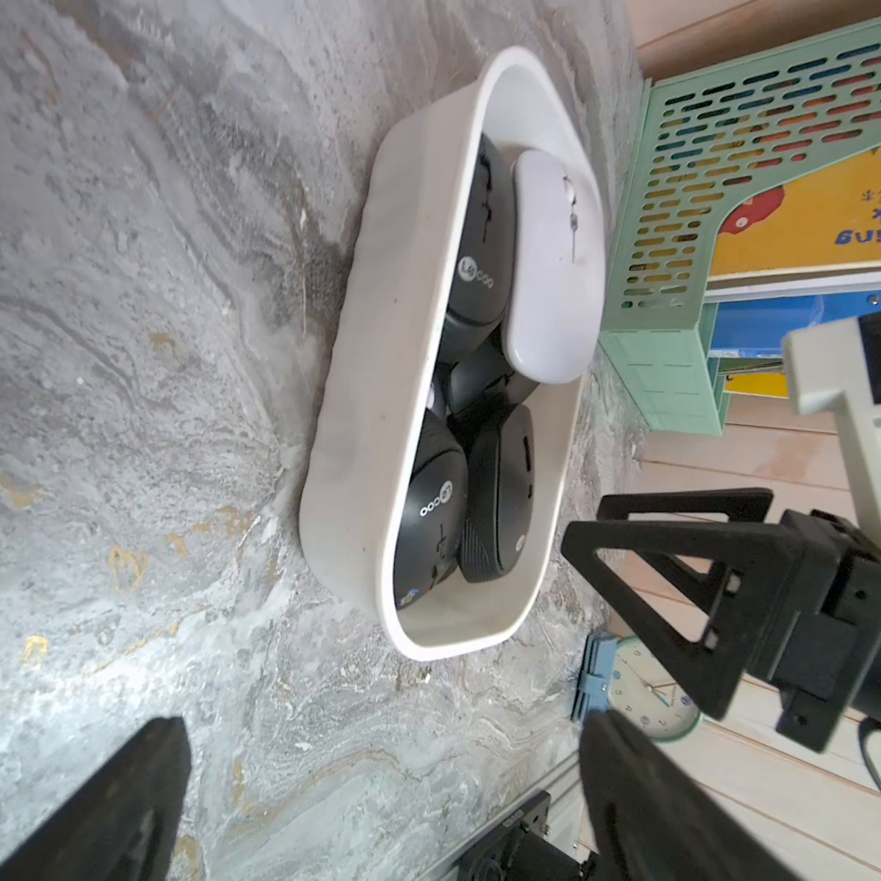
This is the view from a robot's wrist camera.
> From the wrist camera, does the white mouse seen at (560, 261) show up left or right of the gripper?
For the white mouse seen at (560, 261), it's right.
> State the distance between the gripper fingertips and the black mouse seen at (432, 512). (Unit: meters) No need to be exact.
I estimate 0.12 meters.
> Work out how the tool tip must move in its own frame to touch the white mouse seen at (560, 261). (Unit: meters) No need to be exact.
It's 0.09 meters right, 0.06 meters up and 0.19 meters forward.
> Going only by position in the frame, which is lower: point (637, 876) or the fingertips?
In the frame, point (637, 876) appears lower than the fingertips.
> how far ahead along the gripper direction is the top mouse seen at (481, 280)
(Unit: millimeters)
Around 152 millimeters to go.
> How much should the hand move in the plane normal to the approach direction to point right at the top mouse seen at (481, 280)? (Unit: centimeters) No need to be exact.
To line the gripper up with the top mouse seen at (481, 280) in its own frame, it should move 4 centimeters right and 5 centimeters up.
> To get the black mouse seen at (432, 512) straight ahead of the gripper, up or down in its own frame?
Shift down.
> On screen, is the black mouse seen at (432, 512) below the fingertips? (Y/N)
N.
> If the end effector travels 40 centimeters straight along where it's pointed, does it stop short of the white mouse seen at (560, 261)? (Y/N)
N
